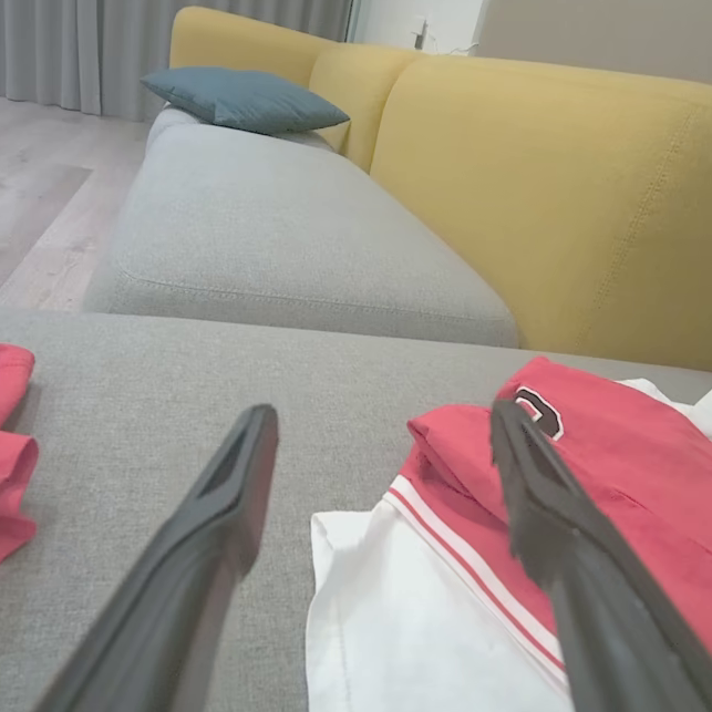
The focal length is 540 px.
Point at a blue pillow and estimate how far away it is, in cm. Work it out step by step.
Pixel: (249, 101)
Edges: (143, 82), (348, 117)
Apparent size = √((348 - 143)² + (117 - 82)²) = 208 px
Physical size ≈ 64.7 cm
Depth = focal length · physical size / apparent size = 540 · 64.7 / 208 = 168.0 cm
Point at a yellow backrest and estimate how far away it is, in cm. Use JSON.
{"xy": [608, 184], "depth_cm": 68.1}
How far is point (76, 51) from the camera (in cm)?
300.8
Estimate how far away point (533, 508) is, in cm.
7.8
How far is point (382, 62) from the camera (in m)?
1.637
